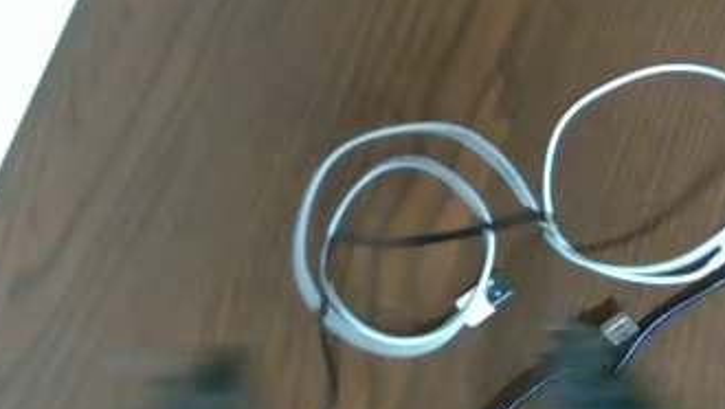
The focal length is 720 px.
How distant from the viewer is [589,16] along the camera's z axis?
1.117ft

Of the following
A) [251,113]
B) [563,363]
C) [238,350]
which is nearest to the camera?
[563,363]

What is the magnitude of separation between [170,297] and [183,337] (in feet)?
0.08

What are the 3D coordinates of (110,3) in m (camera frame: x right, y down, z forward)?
(-0.179, -0.143, 0.503)

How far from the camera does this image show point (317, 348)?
14.70 inches

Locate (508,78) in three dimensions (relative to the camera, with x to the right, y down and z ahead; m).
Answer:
(0.073, -0.064, 0.354)

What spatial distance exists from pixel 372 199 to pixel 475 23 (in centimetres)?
10.7

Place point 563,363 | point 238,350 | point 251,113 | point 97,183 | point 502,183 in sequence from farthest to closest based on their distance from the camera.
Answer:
1. point 97,183
2. point 251,113
3. point 238,350
4. point 502,183
5. point 563,363

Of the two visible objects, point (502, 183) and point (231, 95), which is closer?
point (502, 183)

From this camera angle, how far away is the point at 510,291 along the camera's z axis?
331 millimetres

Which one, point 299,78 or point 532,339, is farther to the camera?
point 299,78

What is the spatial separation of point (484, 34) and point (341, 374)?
18.8 centimetres

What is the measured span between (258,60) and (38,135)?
18.8 cm

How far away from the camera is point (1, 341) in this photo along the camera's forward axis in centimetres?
48.3

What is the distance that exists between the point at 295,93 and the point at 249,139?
3.9 cm

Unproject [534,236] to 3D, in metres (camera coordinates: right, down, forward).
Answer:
(0.080, 0.015, 0.332)

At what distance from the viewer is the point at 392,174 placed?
1.225ft

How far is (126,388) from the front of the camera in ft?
1.40

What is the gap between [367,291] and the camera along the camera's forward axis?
0.37 metres

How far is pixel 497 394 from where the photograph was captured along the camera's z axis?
0.33m

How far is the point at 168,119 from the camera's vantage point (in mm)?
454

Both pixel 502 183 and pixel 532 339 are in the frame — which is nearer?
pixel 532 339

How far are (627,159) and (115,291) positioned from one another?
0.31 meters
